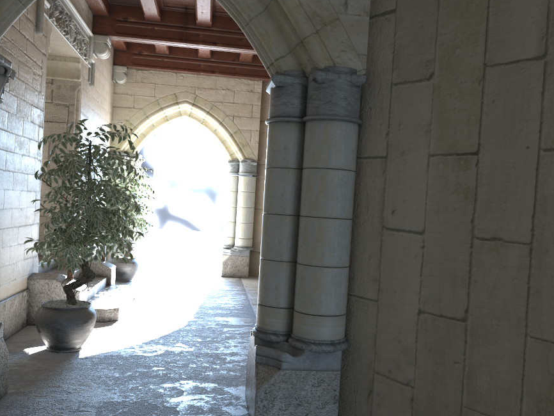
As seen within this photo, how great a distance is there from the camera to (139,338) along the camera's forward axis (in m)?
4.40

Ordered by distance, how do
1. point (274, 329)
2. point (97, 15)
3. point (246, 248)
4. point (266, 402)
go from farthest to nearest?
point (246, 248) > point (97, 15) > point (274, 329) > point (266, 402)

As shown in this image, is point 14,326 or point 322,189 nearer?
point 322,189

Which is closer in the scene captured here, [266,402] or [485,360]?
[485,360]

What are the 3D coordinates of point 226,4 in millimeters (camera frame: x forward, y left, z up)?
(2834, 247, 1003)

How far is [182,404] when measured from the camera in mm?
3020

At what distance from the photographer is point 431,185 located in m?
2.44

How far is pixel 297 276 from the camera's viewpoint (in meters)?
2.76

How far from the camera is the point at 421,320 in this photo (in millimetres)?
2442

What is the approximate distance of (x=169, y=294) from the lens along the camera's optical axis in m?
6.60

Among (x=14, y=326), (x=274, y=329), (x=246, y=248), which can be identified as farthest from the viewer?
(x=246, y=248)

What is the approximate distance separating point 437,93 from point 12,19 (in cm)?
200

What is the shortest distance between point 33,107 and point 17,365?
208 centimetres

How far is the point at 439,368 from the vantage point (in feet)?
7.71

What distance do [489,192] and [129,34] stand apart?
18.0ft

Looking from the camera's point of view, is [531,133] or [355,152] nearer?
[531,133]

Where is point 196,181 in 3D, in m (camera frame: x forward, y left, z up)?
(10.22, 1.44, 0.47)

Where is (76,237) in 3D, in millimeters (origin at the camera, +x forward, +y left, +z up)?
(3761, 1325, -193)

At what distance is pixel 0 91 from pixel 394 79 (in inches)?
73.5

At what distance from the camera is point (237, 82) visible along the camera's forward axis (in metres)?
8.43

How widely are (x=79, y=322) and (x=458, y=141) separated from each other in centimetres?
279

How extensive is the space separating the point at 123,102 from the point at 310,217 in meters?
6.22

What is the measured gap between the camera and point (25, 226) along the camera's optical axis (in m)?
4.53
